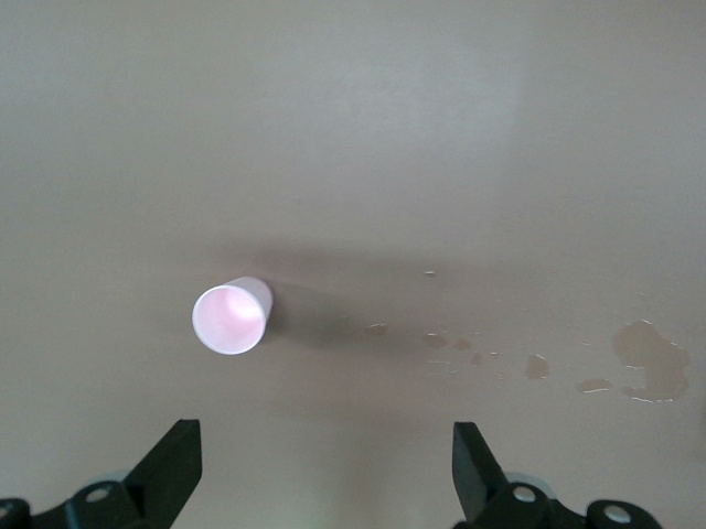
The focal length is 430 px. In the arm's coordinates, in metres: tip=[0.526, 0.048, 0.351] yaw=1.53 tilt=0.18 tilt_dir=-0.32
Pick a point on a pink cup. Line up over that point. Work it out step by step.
Pink cup: pixel (232, 313)
Spot straight below the gripper: (361, 244)
Offset right in the image ≈ -0.159 m
Offset up in the image ≈ -0.081 m
Image right, in the arm's axes = (cos(yaw), sin(yaw)) = (cos(1.53), sin(1.53)) = (0.041, 0.999)
Image up, in the arm's axes = (-sin(yaw), cos(yaw)) = (-0.999, 0.041)
Move = offset right · image right + offset up · image up = -0.159 · (0.041, 0.999) + (-0.081) · (-0.999, 0.041) = (0.074, -0.162) m
Target = tip + move = (0.526, 0.048) + (0.074, -0.162) = (0.600, -0.114) m
Distance to move = √(0.074² + (-0.162)²) = 0.178 m
Lined up to begin with (within 0.02 m)? 0.178 ≥ 0.02, so no
